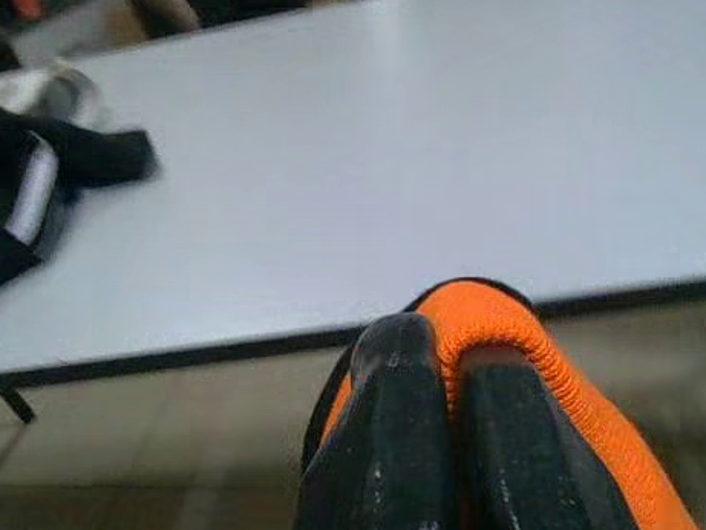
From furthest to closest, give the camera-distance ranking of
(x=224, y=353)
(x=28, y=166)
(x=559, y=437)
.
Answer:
(x=28, y=166) > (x=224, y=353) > (x=559, y=437)

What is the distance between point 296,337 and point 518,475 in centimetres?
25.7

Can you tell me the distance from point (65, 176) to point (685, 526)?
0.477 m

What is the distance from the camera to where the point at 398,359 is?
0.077m

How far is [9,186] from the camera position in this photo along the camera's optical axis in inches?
17.53

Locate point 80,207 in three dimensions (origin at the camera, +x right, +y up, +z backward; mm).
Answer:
(-203, 42, -478)

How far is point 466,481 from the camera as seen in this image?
0.213 ft

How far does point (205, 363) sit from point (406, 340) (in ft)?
0.865

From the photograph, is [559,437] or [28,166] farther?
[28,166]

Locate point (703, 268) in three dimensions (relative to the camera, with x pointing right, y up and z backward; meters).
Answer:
(0.160, -0.002, -0.273)

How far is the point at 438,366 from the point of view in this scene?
0.081m

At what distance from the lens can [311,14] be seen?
886 mm

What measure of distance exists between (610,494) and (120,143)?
1.635 feet

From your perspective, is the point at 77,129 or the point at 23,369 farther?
the point at 77,129

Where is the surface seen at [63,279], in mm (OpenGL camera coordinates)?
(-183, -10, -405)

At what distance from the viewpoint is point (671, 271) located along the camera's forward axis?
0.278 meters

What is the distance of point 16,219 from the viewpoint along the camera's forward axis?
414 millimetres

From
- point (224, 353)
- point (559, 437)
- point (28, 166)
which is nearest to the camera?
point (559, 437)

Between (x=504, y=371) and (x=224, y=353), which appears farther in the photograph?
(x=224, y=353)

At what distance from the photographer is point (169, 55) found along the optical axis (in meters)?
0.856

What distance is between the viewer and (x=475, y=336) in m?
0.088

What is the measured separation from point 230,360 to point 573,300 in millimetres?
174

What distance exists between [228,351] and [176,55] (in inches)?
25.30
